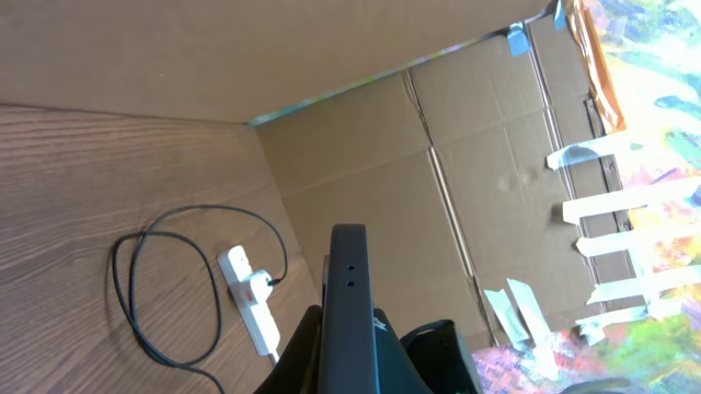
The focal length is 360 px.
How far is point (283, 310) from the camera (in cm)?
80.4
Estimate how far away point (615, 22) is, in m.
0.83
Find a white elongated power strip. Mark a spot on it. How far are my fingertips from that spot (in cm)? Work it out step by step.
Where the fingertips would meet: at (347, 323), depth ≈ 9.5 cm
White elongated power strip: at (246, 282), depth ≈ 61.8 cm
Ahead = object depth - fingertip depth = 61.8 - 9.5 = 52.3 cm
Right of the fingertips ≈ -18.1 cm
Down from the fingertips ≈ 11.5 cm
Distance = sqrt(ahead^2 + right^2 + down^2) = sqrt(52.3^2 + (-18.1)^2 + 11.5^2) = 56.5 cm
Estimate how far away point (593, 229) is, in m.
0.91
